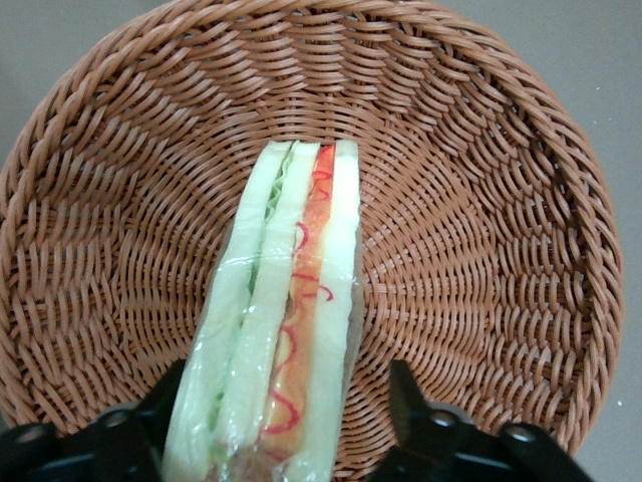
Tell me the sideways distance I'd have to cover to line up with the basket at (482, 200).
1) right: 9.9 cm 2) left: 9.9 cm

1

Depth to the basket at (482, 200), please.
1) 45.0 cm 2) 10.1 cm 3) 4.8 cm 4) 21.3 cm

4

Before grasping, in my camera's picture, do I need to go up or down to point straight at the basket at (482, 200)?
1) up 2) down

1

Looking at this frame, how far are the fingertips from the sandwich at (289, 379)?
1) 8.9 cm 2) 4.6 cm

2

